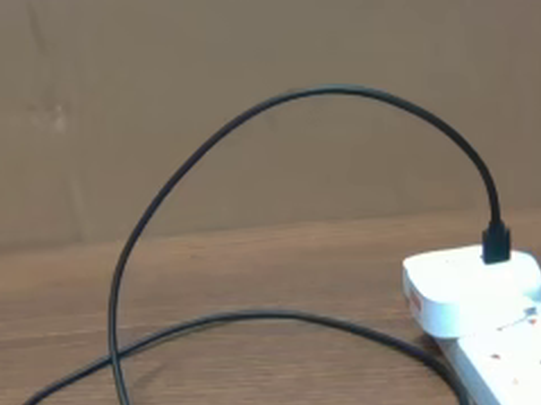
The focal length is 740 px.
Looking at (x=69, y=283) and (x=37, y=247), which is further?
(x=37, y=247)

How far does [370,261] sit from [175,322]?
155mm

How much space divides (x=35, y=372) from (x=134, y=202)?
21.1 centimetres

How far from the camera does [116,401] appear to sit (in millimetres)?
420

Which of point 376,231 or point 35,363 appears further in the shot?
point 376,231

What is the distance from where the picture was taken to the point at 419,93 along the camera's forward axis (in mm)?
602

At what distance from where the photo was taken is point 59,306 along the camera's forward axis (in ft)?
1.746

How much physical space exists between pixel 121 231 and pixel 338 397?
30.0cm

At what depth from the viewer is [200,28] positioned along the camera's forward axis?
582mm

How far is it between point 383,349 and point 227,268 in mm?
162

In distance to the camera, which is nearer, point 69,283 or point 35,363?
point 35,363

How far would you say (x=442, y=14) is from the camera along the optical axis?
581mm

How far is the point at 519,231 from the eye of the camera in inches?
22.92

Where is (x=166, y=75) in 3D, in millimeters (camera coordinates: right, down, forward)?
(-85, -102, 595)

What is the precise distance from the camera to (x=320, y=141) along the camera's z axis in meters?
0.616

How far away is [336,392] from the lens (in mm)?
411

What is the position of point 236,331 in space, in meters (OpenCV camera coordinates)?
(-0.023, 0.085, 0.482)

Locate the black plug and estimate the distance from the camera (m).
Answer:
(499, 252), 0.424 m
